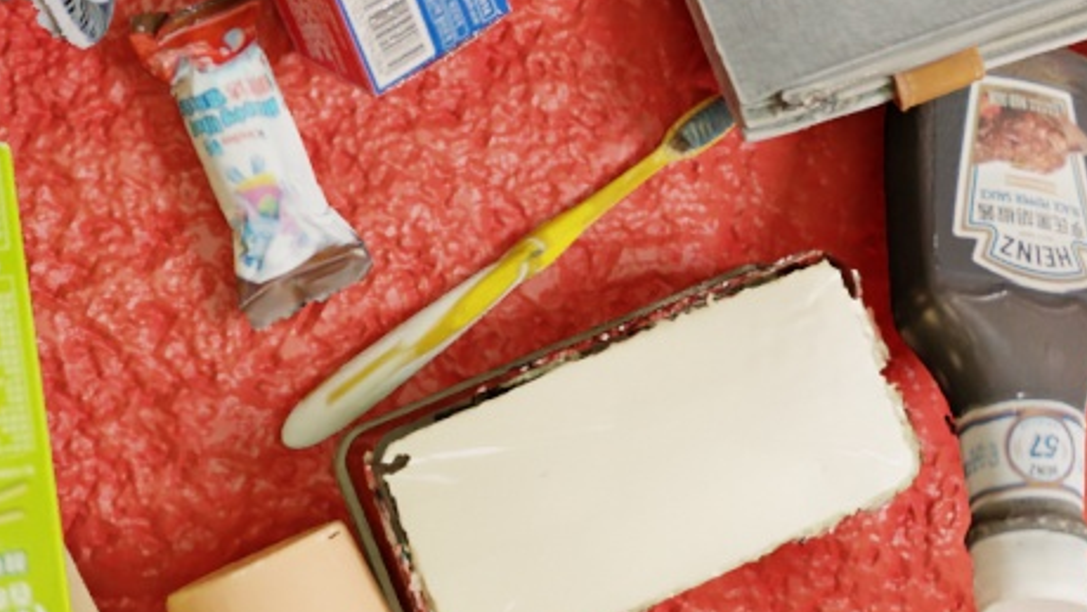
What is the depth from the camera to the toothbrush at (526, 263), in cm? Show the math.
Edges: (283, 442), (728, 109)
Actual size across the view ≈ 17.9 cm
Apparent size = √((728 - 283)² + (442 - 109)²) = 556 px
Focal length ≈ 2170 px
Distance from the camera = focal length × actual size / apparent size = 2170 × 17.9 / 556 = 69.9 cm
